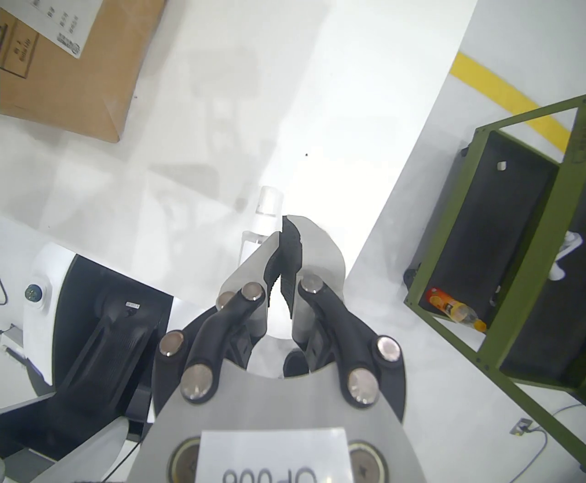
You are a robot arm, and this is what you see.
the orange bottle seen at (x=454, y=309) distance to camera (m)	0.675
larger camera distance the spot at (x=78, y=329) or the green-framed rack seen at (x=461, y=238)	green-framed rack seen at (x=461, y=238)
farther from camera (the spot at (x=134, y=162) vs the spot at (x=120, y=6))	spot at (x=134, y=162)
distance camera to the spot at (x=334, y=204) (m)	0.238
nearest pick (the spot at (x=333, y=19), the spot at (x=319, y=266))	spot at (x=319, y=266)
the spot at (x=409, y=59) depth value (m)	0.209
true distance the orange bottle seen at (x=454, y=309) to the green-framed rack seen at (x=461, y=238) (m)	0.253
